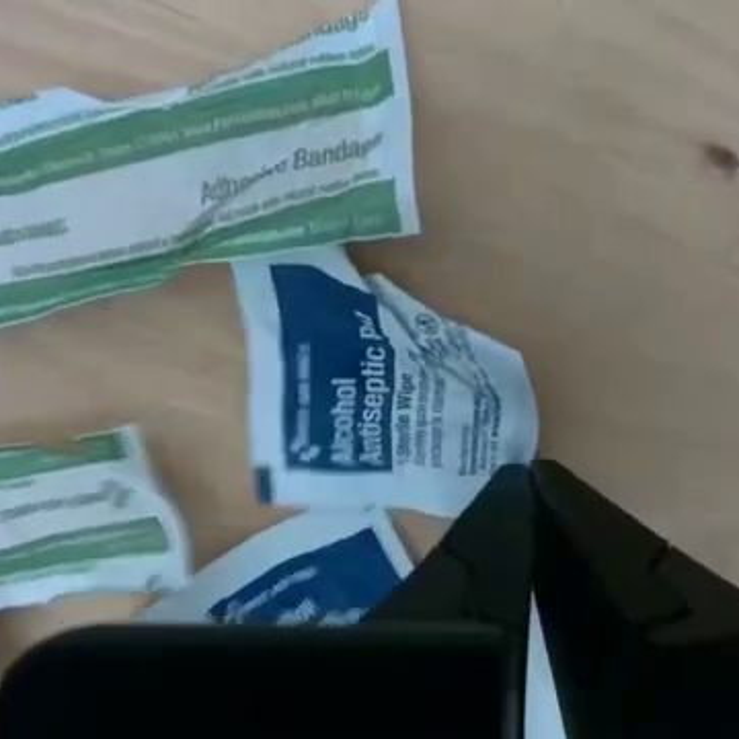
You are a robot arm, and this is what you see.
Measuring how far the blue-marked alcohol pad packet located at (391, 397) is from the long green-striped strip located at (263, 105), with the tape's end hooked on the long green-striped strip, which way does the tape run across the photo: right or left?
right
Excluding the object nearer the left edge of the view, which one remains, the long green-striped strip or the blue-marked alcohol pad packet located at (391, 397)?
the blue-marked alcohol pad packet
